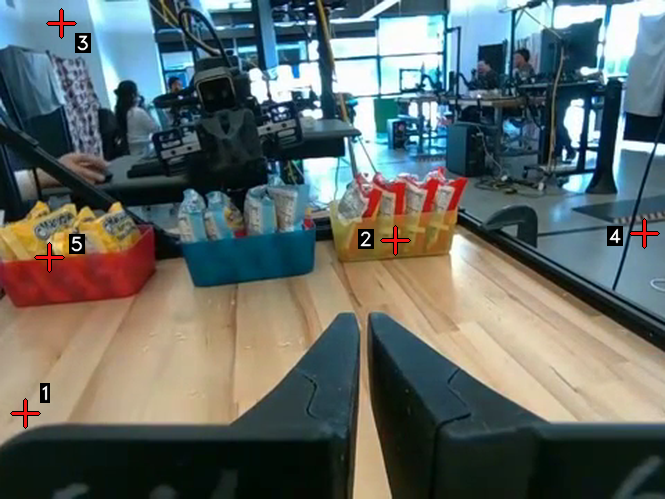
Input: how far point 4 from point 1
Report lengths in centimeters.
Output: Taking depth into account, point 4 and point 1 are 361.0 cm apart.
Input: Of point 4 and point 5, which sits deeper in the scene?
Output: Between point 4 and point 5, the object deeper in the scene is point 4.
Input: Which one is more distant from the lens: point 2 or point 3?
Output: Between point 3 and point 2, the one that lies farther from the camera is point 3.
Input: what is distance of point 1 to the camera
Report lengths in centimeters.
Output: From the viewpoint of this photo, point 1 is 37.8 cm away.
